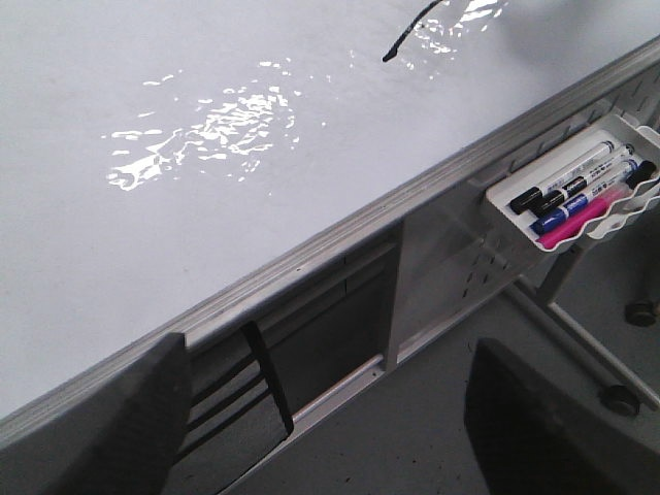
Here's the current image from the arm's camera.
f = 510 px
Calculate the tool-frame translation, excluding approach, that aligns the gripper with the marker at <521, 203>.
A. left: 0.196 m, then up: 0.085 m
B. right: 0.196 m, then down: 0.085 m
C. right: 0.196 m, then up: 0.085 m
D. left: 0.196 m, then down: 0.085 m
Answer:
B.
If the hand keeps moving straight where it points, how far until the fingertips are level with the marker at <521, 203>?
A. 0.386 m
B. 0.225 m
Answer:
A.
